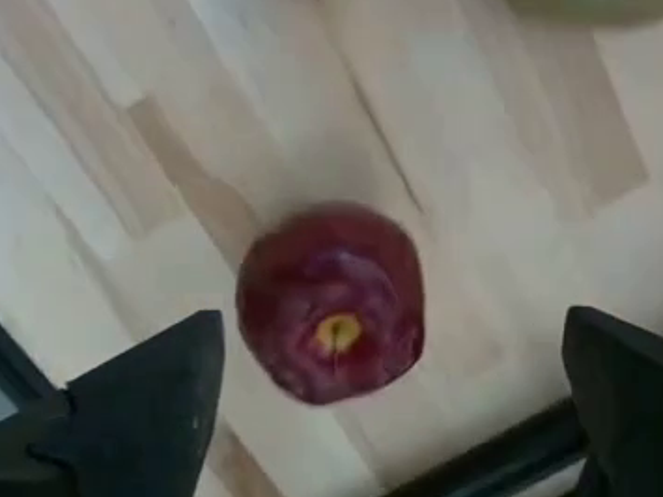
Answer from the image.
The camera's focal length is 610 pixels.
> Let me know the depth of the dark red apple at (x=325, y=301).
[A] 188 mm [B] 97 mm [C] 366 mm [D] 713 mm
[A] 188 mm
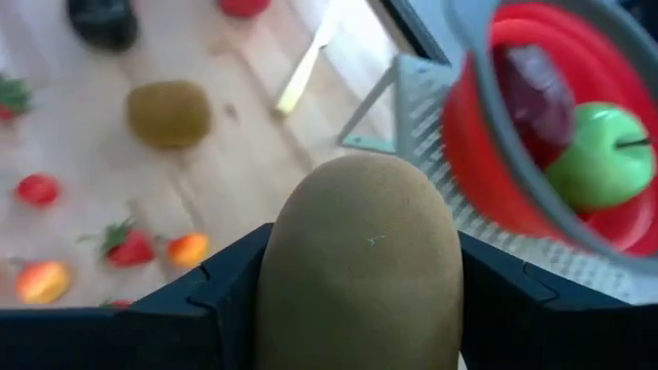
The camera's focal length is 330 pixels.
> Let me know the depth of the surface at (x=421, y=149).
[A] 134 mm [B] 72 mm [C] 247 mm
[C] 247 mm
